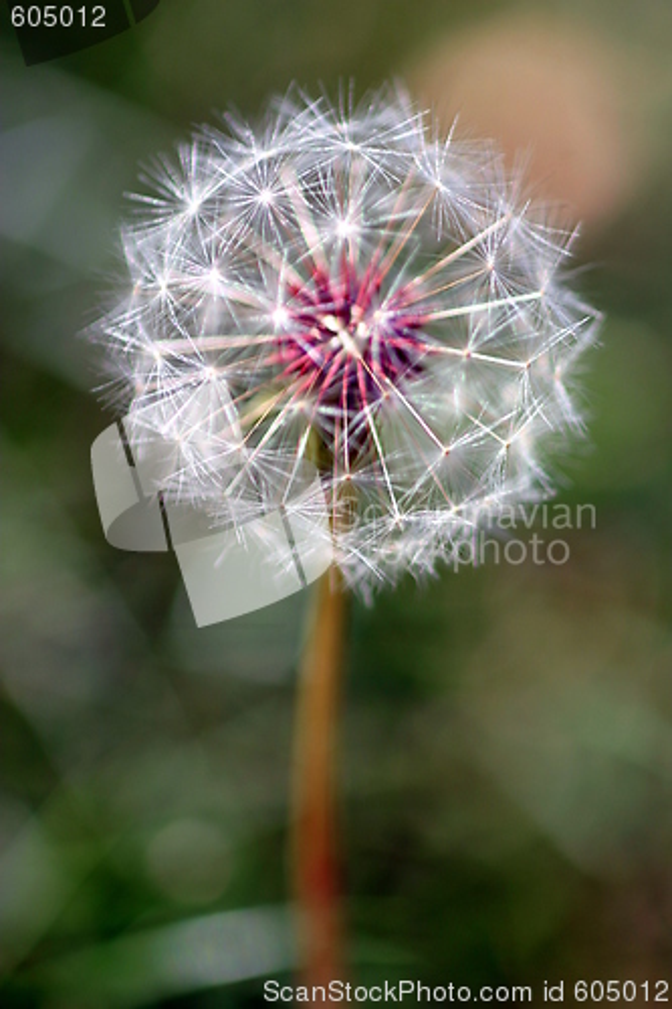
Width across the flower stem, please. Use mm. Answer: It's about 3 millimeters across.
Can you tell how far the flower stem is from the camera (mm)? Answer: It's roughly 94 millimeters from the lens.
